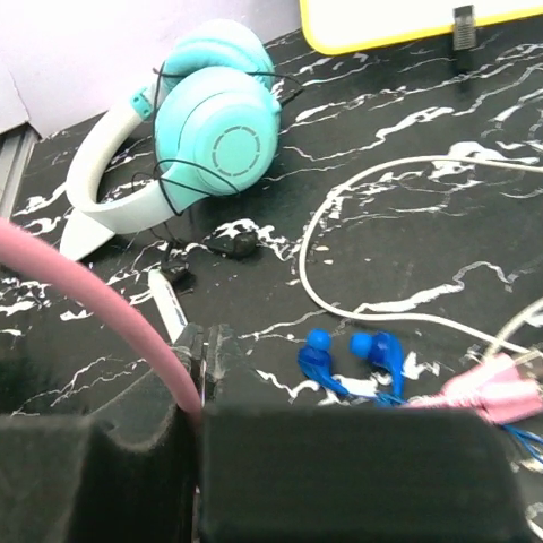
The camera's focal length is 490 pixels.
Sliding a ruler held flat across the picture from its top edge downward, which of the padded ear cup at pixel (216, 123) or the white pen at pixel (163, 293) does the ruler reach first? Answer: the padded ear cup
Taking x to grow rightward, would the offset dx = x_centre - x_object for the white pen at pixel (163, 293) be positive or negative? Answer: positive
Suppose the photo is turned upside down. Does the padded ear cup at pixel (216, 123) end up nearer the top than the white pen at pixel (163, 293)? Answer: no
